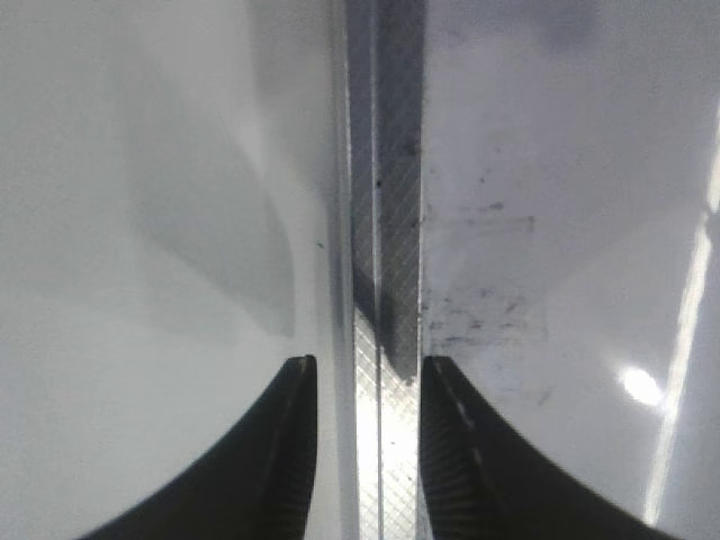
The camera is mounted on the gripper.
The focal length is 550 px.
Of the surface at x=374, y=134 and the surface at x=290, y=318, nearest the camera position is the surface at x=374, y=134.
Seen from the camera, the surface at x=61, y=162 lies at a depth of 112 mm.
From the surface at x=290, y=318 to the surface at x=444, y=290 it is 37 mm.
From the viewpoint of this photo, the surface at x=113, y=405 is 133 mm away.
